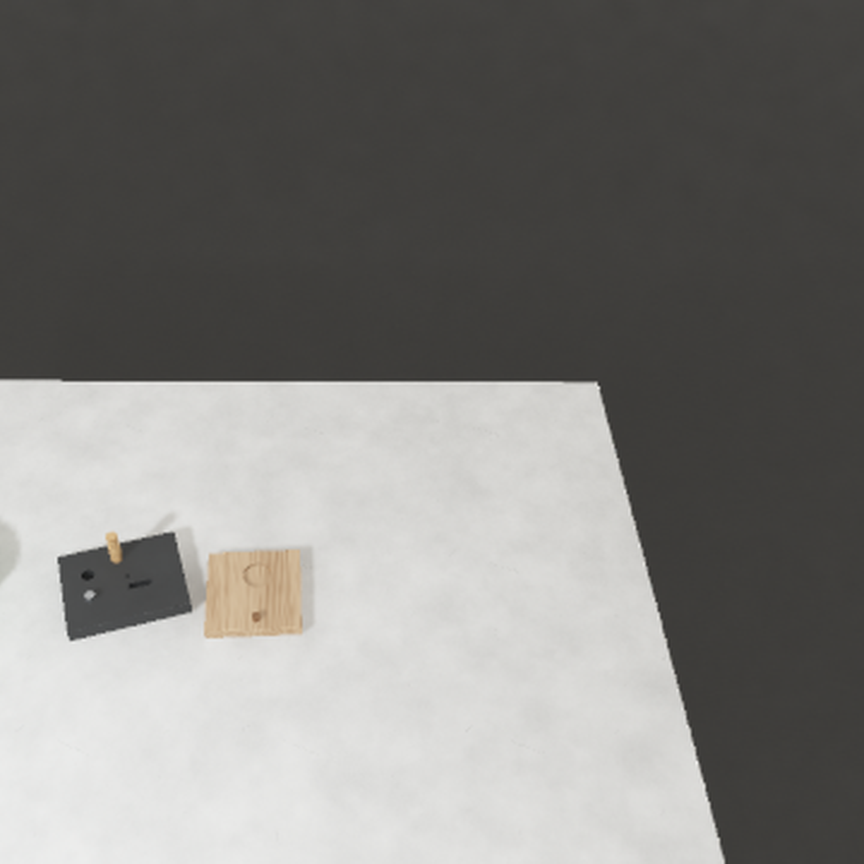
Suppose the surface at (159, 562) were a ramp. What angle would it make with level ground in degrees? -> Approx. 0 deg
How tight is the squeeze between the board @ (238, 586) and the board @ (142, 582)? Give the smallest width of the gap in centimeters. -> Approx. 1.6 cm
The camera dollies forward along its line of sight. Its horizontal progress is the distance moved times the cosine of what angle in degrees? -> Approx. 44 deg
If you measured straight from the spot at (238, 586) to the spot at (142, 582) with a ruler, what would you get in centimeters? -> Approx. 10.9 cm
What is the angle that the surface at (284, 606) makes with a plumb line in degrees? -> Approx. 90 deg
